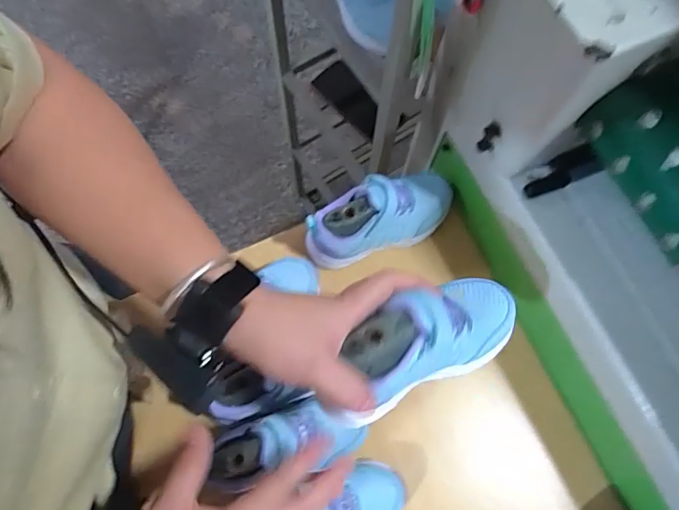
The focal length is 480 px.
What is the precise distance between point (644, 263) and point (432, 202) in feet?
0.739

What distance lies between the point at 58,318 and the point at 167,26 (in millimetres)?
1644

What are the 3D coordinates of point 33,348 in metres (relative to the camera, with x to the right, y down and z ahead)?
(-0.167, 0.051, 0.255)

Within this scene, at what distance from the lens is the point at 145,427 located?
521 millimetres

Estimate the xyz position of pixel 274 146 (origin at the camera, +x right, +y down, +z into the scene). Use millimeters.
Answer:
(-205, -331, 1514)

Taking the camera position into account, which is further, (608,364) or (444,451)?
(444,451)

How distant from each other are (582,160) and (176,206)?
0.383 m

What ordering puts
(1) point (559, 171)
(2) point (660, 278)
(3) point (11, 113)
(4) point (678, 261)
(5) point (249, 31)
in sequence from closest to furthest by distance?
(3) point (11, 113)
(4) point (678, 261)
(2) point (660, 278)
(1) point (559, 171)
(5) point (249, 31)

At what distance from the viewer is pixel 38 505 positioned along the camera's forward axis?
28.8cm

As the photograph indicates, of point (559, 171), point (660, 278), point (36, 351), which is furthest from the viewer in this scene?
point (559, 171)

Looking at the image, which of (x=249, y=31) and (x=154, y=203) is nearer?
(x=154, y=203)

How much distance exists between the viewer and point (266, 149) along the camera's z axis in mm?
1518

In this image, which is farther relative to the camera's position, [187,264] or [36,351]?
[187,264]

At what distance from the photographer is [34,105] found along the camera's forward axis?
0.310 m

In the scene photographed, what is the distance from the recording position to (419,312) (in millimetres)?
331

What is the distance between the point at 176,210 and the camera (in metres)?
0.330

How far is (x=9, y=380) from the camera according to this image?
0.755 feet

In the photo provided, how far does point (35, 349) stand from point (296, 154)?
2.966ft

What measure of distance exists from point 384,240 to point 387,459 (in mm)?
247

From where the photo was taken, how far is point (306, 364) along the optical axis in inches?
12.07

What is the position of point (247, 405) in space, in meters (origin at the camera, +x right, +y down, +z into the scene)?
(-0.095, 0.153, 0.476)

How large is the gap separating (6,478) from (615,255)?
0.491m

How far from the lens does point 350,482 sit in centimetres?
46.5
